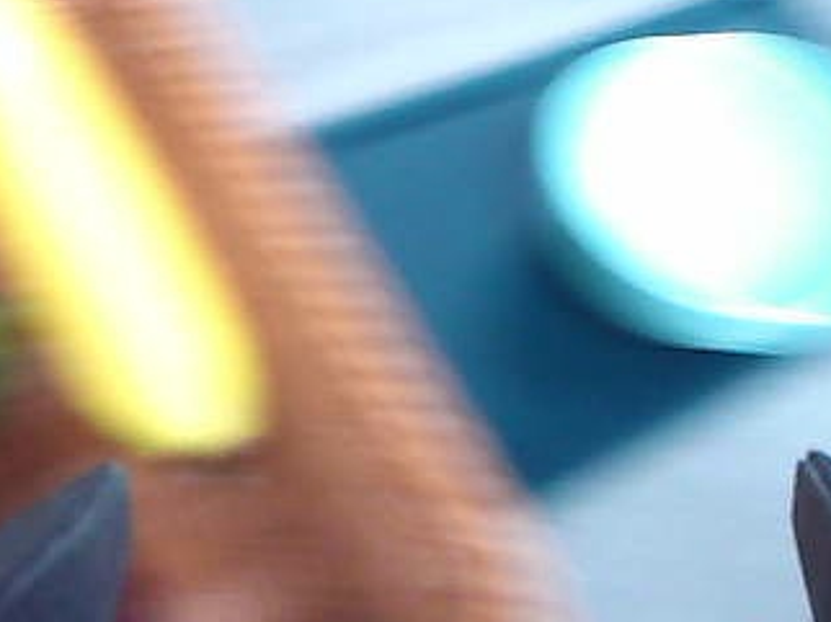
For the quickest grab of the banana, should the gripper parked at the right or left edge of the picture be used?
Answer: left
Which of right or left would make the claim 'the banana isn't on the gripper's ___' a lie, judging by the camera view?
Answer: left
